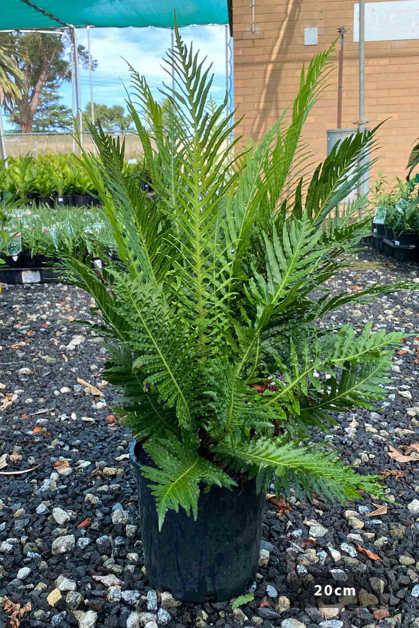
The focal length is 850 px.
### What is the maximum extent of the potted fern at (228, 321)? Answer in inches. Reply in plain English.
Measured end to end, the potted fern at (228, 321) is approximately 31.2 in.

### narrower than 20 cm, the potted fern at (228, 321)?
no

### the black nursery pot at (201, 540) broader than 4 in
yes

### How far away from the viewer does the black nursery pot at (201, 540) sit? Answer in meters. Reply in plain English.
The distance from the camera to the black nursery pot at (201, 540) is 1.276 m.

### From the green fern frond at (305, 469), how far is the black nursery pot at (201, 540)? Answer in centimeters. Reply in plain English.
The direct distance between the green fern frond at (305, 469) and the black nursery pot at (201, 540) works out to 29.9 cm.

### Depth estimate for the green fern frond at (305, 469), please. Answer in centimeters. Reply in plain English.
The z-distance from the camera to the green fern frond at (305, 469) is 105.2 cm.

